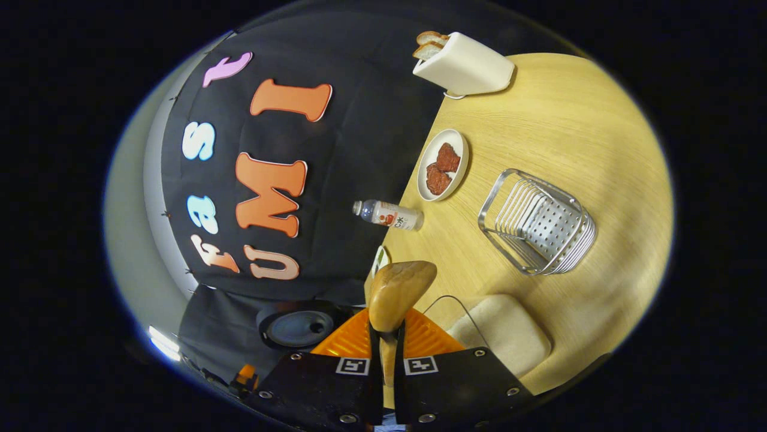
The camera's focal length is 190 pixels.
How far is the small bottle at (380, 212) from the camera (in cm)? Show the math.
Actual span ≈ 19.3 cm
Endpoints: (353, 206), (422, 223)
Span in the image = √((422 − 353)² + (223 − 206)²) = 71 px
Distance = focal length × actual span / span in the image = 190 × 19.3 / 71 = 51.6 cm
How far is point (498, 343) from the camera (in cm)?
15.0
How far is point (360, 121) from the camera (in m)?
0.579
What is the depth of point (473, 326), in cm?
19.1
